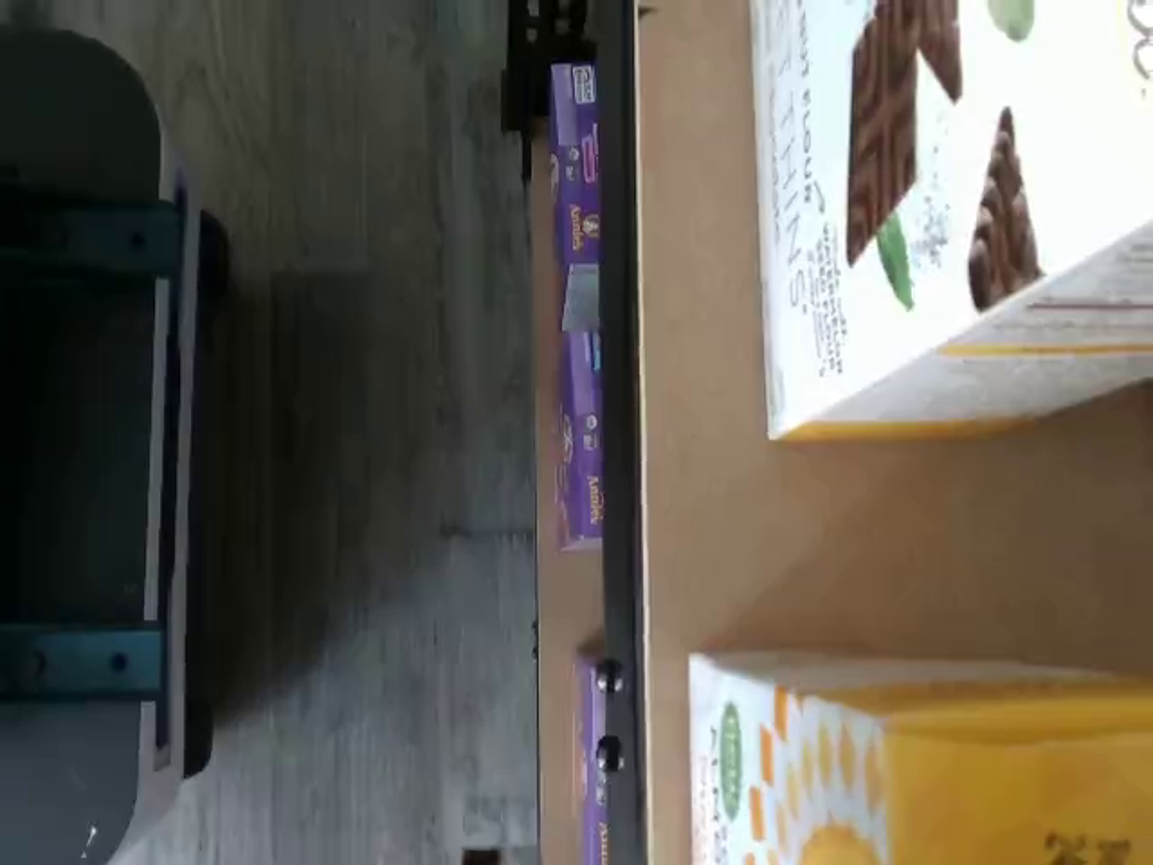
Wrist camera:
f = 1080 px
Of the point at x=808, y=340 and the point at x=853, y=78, the point at x=808, y=340 is lower.
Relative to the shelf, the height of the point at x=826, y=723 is 115 millimetres.
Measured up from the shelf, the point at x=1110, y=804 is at 137 millimetres.
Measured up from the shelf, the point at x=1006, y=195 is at 124 millimetres.
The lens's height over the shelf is 246 millimetres.
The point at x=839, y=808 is 119 millimetres above the shelf.
